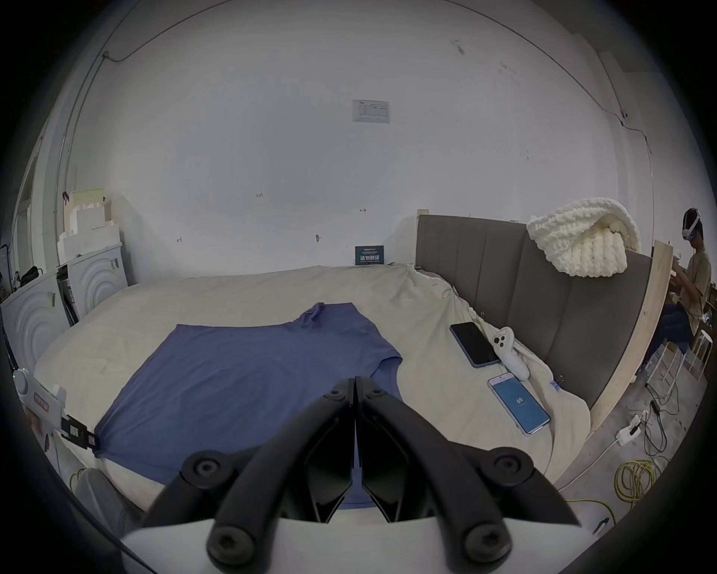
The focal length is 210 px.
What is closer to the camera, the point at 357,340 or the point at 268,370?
the point at 268,370

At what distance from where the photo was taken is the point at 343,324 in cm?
59.4

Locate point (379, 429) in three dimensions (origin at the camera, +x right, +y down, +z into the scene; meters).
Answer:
(0.008, 0.055, 0.070)

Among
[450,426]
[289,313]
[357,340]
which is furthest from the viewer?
[289,313]

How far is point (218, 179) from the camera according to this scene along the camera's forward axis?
1012 mm

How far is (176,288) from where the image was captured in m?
0.903

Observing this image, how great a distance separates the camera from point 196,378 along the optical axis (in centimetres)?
36.0

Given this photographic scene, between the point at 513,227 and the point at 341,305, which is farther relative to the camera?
the point at 341,305

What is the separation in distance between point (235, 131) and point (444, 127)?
132.3 cm

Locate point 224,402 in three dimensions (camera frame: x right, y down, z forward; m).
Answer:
(-0.259, 0.222, 0.319)

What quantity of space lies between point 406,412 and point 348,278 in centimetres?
94.1

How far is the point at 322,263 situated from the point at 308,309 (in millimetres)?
670

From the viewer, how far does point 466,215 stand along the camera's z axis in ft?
4.169

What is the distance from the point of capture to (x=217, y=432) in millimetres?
252

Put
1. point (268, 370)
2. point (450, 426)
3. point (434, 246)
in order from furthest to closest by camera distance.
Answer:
1. point (434, 246)
2. point (268, 370)
3. point (450, 426)

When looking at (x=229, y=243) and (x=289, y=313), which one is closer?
(x=289, y=313)

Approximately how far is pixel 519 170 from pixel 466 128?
0.564 metres

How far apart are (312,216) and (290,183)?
0.786ft

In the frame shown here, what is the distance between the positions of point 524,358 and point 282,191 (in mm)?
1312

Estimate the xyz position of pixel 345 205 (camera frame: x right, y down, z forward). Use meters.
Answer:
(-0.076, -0.476, 1.176)

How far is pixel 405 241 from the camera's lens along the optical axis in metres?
1.287

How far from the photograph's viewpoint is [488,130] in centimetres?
106.7

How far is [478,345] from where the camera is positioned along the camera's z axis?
463 millimetres
